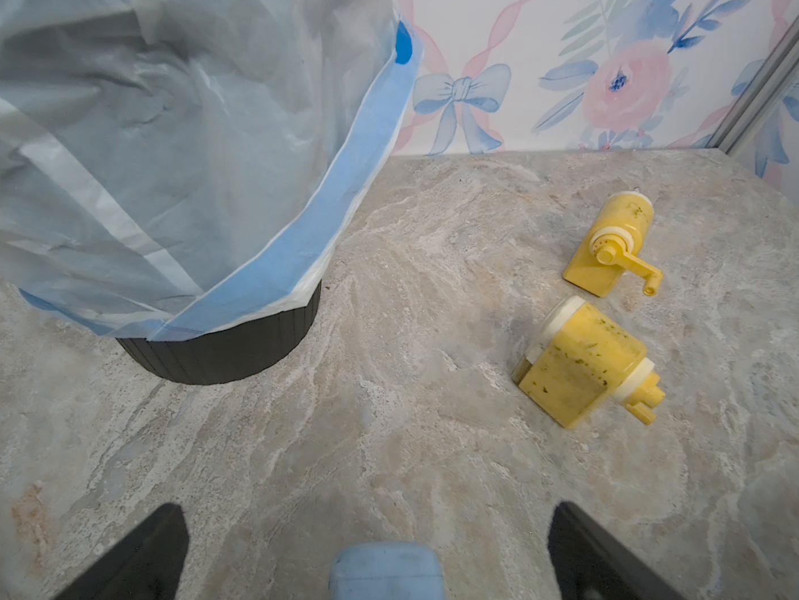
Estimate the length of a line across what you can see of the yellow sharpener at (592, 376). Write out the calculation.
Actual span ~ 11.1 cm
Edges: (537, 334), (651, 422)
Span in pixels = sqrt((651 - 537)**2 + (422 - 334)**2) = 144 px
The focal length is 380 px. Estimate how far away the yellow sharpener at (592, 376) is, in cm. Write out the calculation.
Depth = focal length * actual span / span in pixels = 380 * 11.1 / 144 = 29.3 cm
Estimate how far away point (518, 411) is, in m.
0.321
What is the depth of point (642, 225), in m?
0.359
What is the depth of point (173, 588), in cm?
8.8
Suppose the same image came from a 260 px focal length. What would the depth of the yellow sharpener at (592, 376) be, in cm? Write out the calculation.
Depth = focal length * actual span / span in pixels = 260 * 11.1 / 144 = 20.0 cm
